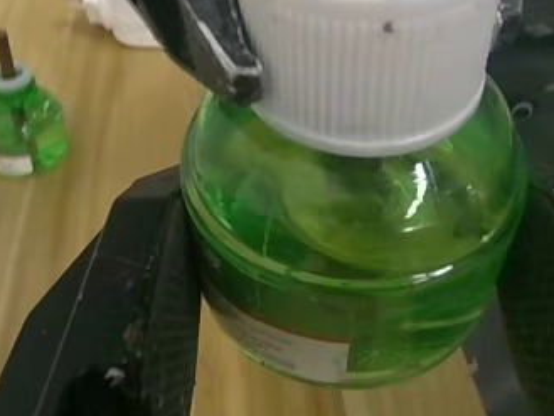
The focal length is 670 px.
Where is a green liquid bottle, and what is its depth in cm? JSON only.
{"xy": [349, 268], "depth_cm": 7.0}
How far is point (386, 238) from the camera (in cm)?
7.0
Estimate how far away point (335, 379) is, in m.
0.08
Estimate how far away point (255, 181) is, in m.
0.07
